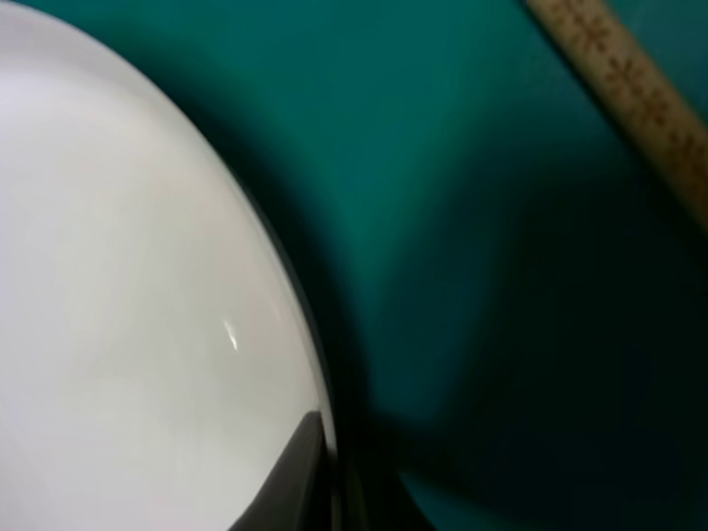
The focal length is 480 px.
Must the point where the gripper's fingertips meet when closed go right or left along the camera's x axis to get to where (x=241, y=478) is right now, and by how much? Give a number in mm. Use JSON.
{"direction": "left", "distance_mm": 21}

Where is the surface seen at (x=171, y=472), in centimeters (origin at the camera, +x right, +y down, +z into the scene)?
(-4.4, 5.0, 11.4)

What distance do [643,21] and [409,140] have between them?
0.04 meters

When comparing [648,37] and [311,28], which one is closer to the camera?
[648,37]

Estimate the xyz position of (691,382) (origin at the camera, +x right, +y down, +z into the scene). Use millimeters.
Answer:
(50, 17, 73)

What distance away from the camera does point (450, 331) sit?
0.09 meters

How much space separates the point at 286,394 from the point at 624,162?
0.239ft

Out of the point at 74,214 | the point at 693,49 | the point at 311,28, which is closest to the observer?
the point at 693,49

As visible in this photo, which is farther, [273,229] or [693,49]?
[273,229]

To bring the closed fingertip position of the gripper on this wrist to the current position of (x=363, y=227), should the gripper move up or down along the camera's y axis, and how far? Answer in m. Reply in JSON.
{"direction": "up", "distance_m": 0.042}

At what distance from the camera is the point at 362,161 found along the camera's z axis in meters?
0.09

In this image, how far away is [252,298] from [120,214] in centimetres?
4.0

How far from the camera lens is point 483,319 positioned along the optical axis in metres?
0.08

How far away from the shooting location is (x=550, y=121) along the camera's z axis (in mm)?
76

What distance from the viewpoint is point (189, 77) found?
10.1 cm

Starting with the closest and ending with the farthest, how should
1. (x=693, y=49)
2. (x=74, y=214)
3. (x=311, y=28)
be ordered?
(x=693, y=49) → (x=311, y=28) → (x=74, y=214)

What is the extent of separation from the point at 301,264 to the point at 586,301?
0.170 feet

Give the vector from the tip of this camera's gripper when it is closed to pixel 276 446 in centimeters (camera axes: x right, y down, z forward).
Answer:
(-1.2, 0.4, 0.5)

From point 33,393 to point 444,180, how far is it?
125 millimetres

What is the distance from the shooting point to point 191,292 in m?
0.10

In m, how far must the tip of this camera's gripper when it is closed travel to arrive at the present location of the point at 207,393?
0.03

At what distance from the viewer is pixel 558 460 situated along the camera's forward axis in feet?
0.27

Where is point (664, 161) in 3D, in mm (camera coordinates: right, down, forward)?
(44, -15, 68)

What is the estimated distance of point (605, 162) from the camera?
7.3cm

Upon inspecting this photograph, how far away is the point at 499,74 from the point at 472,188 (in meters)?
0.02

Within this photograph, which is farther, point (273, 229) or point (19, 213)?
point (19, 213)

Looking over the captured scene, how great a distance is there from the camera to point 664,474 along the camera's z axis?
0.08 meters
